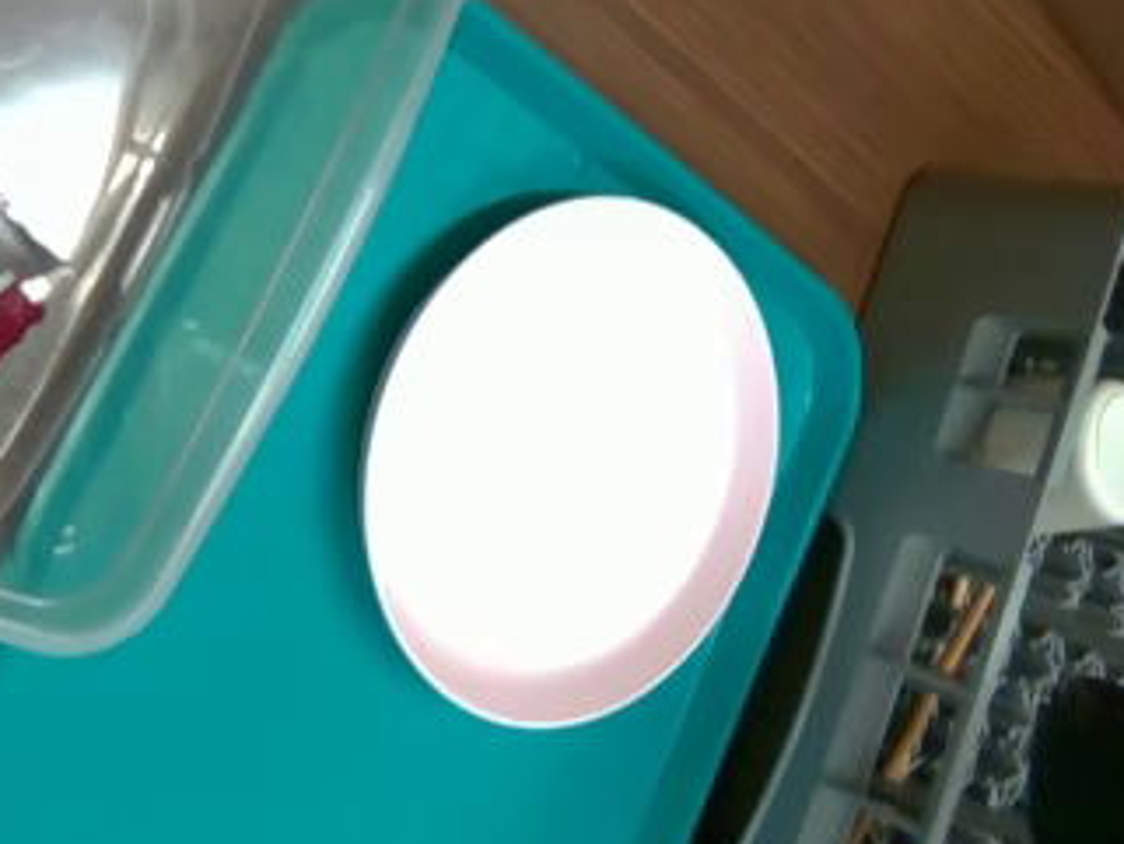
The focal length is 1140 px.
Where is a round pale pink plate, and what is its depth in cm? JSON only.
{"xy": [572, 443], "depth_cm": 41.6}
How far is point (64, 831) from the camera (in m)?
0.324
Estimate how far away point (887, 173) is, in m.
0.517
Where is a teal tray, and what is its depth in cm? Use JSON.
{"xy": [229, 786], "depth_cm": 35.3}
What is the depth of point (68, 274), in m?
0.305
